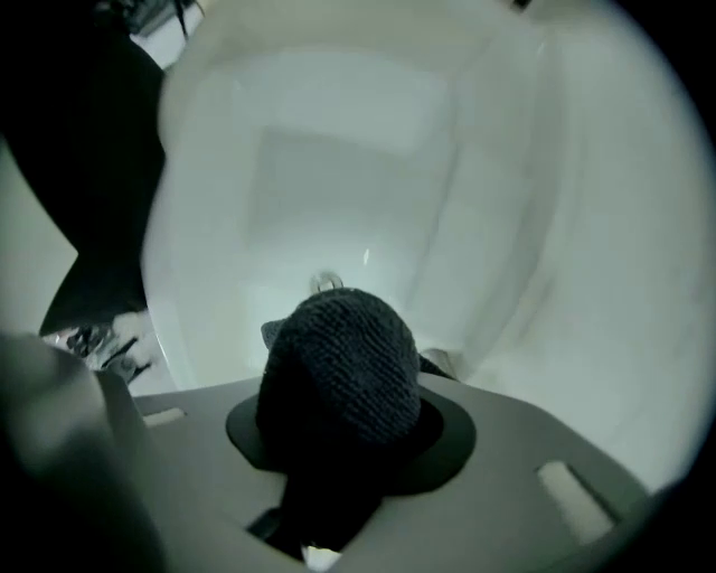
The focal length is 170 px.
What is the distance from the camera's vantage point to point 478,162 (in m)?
0.125

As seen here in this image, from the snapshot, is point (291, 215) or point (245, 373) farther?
point (245, 373)

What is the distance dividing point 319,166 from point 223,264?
20.3 centimetres

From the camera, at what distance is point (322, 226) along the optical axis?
0.710ft

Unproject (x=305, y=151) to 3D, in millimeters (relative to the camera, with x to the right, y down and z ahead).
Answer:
(-63, -172, 182)

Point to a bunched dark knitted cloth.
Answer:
[341,369]

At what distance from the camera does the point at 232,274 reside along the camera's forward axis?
23.0 cm

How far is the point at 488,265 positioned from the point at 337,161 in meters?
0.224

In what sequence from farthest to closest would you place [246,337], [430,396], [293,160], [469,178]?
[246,337] > [293,160] > [469,178] > [430,396]

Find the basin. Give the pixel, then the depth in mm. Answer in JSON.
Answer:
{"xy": [335, 158], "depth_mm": 187}

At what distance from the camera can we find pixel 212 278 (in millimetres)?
223

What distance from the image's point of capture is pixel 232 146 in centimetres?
15.3

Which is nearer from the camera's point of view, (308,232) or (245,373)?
(308,232)

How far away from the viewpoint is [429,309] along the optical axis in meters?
0.177

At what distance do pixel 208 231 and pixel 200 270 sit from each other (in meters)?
0.066

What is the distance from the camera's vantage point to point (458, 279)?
0.537 ft

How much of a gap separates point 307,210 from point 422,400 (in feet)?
0.762

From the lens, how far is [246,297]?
0.245 metres

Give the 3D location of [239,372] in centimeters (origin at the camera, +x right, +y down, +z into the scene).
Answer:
(-26.9, 20.9, 32.5)
